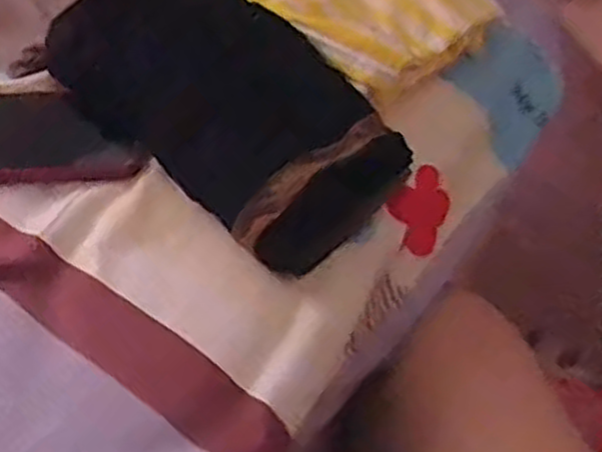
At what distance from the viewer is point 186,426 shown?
45.9 cm

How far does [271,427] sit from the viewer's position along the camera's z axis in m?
0.470

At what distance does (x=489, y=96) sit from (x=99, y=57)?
1.018 feet

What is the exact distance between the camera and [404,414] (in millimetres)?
581

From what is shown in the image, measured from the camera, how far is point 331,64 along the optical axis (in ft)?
1.810

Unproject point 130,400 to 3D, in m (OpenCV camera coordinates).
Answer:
(-0.101, 0.102, 0.463)

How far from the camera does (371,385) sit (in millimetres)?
586

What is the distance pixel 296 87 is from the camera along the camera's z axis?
54.6 cm

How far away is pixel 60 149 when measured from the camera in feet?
1.782

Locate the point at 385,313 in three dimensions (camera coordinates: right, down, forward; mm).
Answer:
(56, 59, 565)

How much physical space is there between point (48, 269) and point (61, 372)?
69 millimetres

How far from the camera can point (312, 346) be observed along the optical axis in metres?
0.510

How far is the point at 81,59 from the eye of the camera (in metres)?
0.563

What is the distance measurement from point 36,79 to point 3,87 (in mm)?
25

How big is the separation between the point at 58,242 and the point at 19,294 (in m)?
0.043

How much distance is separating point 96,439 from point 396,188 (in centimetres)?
25.1

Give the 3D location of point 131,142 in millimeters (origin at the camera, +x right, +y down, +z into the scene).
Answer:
(-121, -59, 549)

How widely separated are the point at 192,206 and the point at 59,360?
5.13 inches
